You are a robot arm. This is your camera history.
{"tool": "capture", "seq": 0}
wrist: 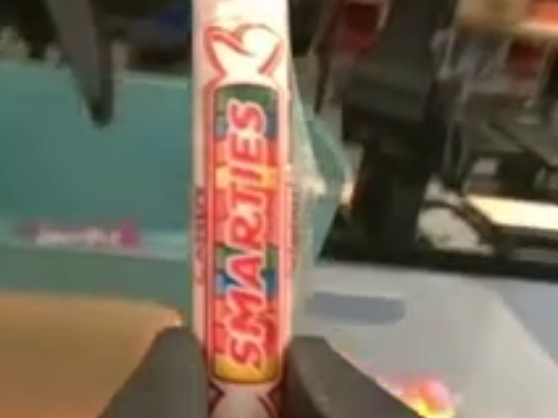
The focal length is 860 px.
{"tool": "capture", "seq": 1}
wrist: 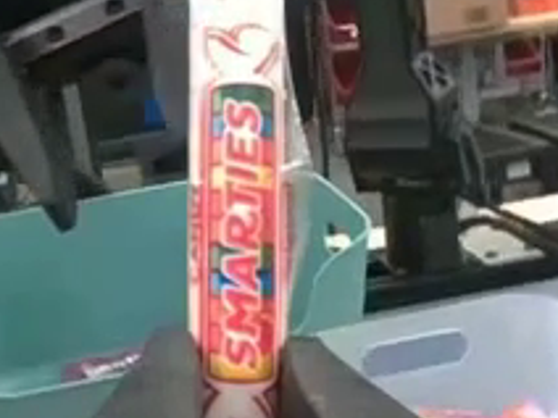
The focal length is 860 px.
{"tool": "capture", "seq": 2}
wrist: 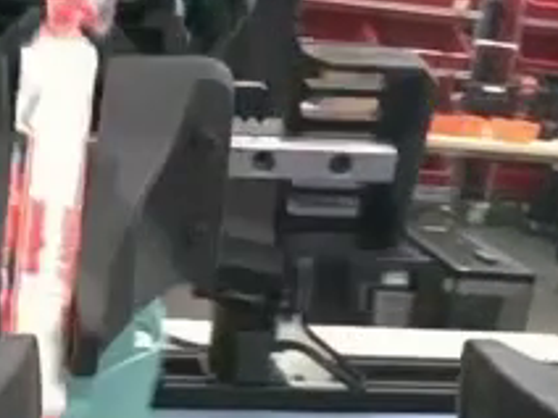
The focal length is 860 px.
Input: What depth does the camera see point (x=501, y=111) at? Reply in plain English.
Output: In this image, the depth of point (x=501, y=111) is roughly 353.1 cm.
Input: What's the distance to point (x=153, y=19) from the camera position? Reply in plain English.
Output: Looking through the camera, point (x=153, y=19) is about 22.2 cm away.
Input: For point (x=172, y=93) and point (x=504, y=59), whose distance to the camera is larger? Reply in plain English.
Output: In this photo, of point (x=172, y=93) and point (x=504, y=59), the more distant one is point (x=504, y=59).
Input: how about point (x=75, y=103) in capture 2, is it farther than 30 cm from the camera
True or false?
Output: False.
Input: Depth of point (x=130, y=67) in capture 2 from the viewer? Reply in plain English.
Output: From where the picture was taken, point (x=130, y=67) in capture 2 is about 18.5 cm away.
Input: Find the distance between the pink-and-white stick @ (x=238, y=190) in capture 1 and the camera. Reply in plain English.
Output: The pink-and-white stick @ (x=238, y=190) in capture 1 sits 10.3 cm from the camera.
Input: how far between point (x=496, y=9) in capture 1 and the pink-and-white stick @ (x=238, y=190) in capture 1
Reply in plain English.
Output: The estimated distance from the pink-and-white stick @ (x=238, y=190) in capture 1 to point (x=496, y=9) in capture 1 is 291.5 cm.
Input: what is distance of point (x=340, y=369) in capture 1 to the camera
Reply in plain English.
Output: Point (x=340, y=369) in capture 1 lies at roughly 9.5 cm from the camera.
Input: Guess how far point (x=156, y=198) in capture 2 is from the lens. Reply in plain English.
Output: Point (x=156, y=198) in capture 2 lies at roughly 18.2 cm from the camera.
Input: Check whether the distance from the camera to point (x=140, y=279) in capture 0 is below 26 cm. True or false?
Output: False.
